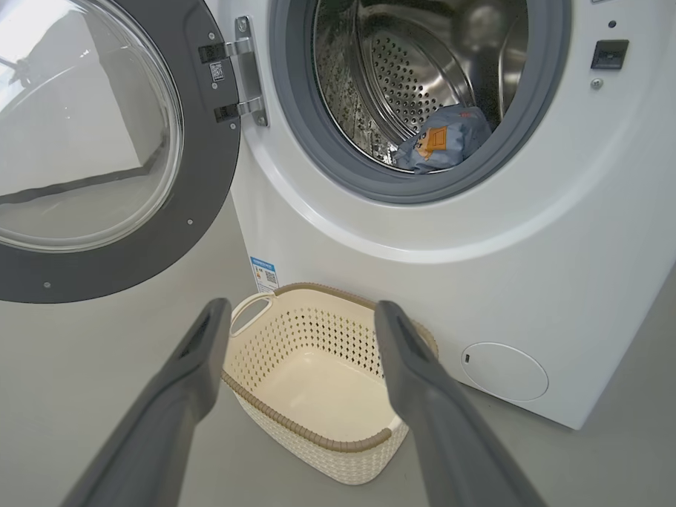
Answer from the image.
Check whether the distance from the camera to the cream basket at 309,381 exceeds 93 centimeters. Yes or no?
no
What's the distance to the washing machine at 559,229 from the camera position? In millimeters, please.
Along the camera's viewing axis, the washing machine at 559,229 is 364 millimeters out.
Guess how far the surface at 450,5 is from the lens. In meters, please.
The surface at 450,5 is at a depth of 0.60 meters.
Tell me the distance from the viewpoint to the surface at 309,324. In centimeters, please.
From the lens, the surface at 309,324 is about 61 centimeters away.
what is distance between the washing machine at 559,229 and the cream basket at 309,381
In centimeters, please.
Between the washing machine at 559,229 and the cream basket at 309,381, the distance is 41 centimeters.
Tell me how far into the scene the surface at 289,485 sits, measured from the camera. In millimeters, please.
In this image, the depth of the surface at 289,485 is roughly 454 millimeters.
